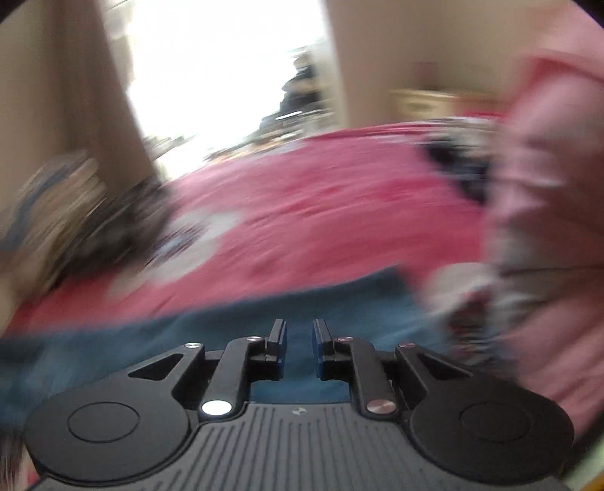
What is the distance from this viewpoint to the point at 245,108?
86.56 inches

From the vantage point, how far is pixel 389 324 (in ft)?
0.733

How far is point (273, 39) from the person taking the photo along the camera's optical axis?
1777 millimetres

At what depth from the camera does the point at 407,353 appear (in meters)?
0.081

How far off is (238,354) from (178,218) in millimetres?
529

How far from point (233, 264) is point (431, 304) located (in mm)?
241

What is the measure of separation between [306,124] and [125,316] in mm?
2027

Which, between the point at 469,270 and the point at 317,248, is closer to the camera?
the point at 469,270

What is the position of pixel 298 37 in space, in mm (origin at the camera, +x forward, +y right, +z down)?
(1711, -18, -1744)

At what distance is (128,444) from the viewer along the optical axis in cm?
3.9

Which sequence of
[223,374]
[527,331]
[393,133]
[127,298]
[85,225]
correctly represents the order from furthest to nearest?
[393,133] → [85,225] → [127,298] → [527,331] → [223,374]

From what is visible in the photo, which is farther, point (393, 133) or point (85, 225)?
point (393, 133)

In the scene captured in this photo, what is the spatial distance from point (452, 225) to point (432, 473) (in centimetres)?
34.7

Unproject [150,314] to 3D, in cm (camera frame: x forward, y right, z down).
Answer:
(30.8, -18.5, 6.7)

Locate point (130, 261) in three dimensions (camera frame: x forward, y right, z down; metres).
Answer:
(0.432, -0.298, 0.004)

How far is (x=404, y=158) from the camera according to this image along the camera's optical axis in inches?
21.68

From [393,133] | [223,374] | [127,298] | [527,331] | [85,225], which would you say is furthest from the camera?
[393,133]

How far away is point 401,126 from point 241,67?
1.925m

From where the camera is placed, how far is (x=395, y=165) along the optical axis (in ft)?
1.730

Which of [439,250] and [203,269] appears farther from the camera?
[203,269]

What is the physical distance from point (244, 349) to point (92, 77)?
1.873 meters

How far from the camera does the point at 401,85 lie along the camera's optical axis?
4.587 feet

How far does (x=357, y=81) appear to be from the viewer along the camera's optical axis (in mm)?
1433
